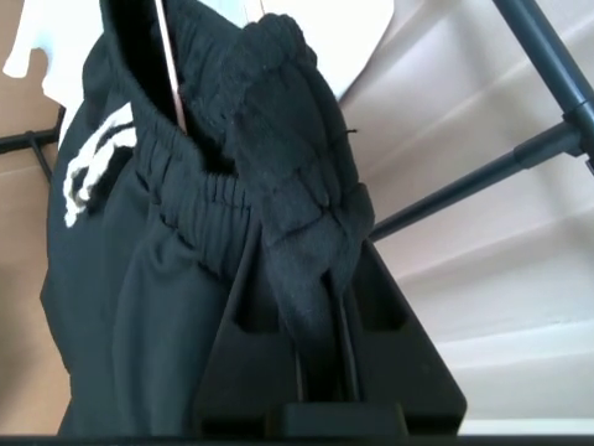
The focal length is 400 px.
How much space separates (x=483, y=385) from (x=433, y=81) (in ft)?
1.834

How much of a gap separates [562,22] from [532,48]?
0.236 m

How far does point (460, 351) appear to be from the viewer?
0.770 metres

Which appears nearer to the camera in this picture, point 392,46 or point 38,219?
point 392,46

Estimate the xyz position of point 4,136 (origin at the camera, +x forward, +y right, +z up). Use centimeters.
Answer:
(116.6, -90.4, 26.6)

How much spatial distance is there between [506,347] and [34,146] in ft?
4.289

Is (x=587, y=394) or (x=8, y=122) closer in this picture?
(x=587, y=394)

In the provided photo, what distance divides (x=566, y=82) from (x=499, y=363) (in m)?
0.555

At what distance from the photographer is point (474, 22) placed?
1.808 feet

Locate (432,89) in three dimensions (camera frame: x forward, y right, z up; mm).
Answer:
(637, 212, 210)

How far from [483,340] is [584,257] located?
9.32 inches

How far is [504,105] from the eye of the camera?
0.572 m

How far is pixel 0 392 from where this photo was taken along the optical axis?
0.938m

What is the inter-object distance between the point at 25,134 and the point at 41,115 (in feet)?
0.336

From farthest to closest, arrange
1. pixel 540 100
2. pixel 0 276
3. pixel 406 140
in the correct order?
pixel 0 276
pixel 406 140
pixel 540 100

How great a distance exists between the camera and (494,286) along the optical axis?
0.676 m

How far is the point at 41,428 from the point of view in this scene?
0.962 meters

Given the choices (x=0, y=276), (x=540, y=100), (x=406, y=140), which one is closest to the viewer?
(x=540, y=100)

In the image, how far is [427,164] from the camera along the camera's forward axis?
2.273ft

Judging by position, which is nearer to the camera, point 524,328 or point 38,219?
point 524,328

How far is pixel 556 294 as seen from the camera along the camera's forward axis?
23.87 inches

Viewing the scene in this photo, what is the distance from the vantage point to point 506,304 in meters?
0.670

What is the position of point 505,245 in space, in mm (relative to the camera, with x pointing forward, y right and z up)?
(643, 327, -36)
